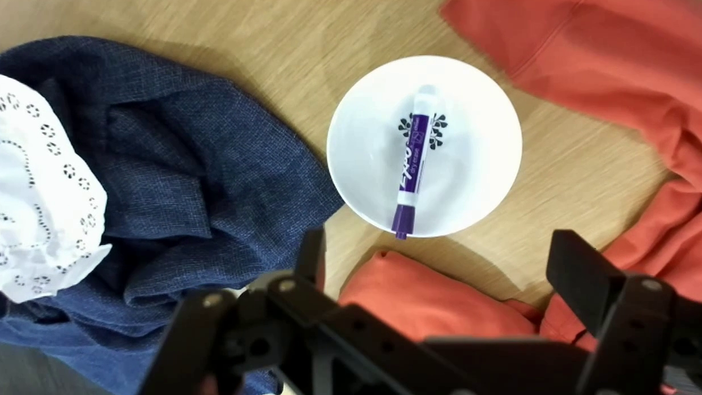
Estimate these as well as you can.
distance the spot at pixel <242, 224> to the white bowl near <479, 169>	225 millimetres
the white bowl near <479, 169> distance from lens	353 millimetres
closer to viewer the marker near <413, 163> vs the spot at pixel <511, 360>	The spot at pixel <511, 360>
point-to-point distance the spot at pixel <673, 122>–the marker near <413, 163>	204 millimetres
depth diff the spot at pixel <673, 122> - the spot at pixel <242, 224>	-81 millimetres
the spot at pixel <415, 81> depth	332 millimetres
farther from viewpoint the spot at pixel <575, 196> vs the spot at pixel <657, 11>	The spot at pixel <575, 196>
